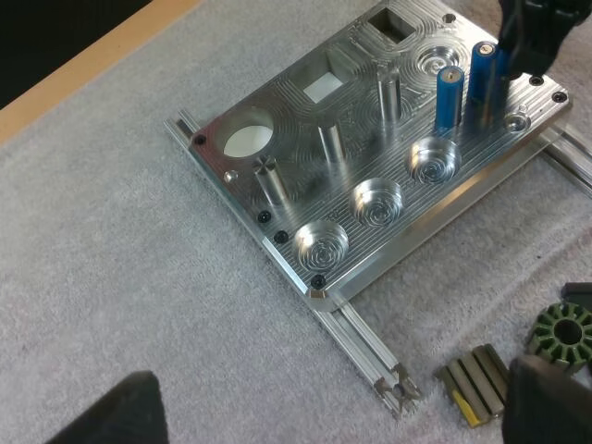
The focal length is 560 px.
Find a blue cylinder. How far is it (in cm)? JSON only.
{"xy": [450, 76], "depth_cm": 38.2}
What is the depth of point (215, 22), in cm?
60.1
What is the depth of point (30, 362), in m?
0.463
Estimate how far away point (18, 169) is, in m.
0.561
